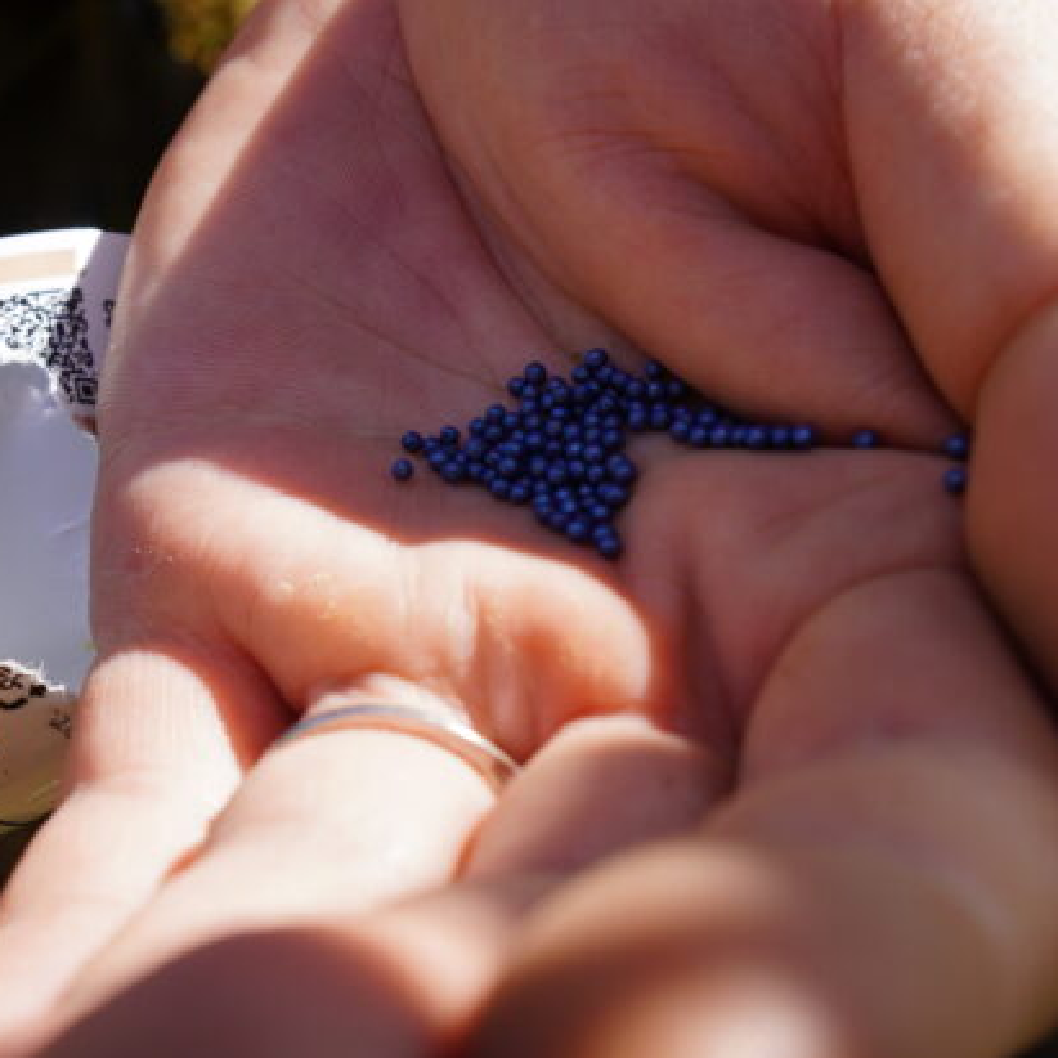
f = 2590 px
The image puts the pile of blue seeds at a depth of 25.0cm.
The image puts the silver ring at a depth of 22.3cm.
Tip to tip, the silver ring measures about 1.9cm.
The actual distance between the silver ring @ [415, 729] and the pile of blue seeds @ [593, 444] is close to 4.2cm.
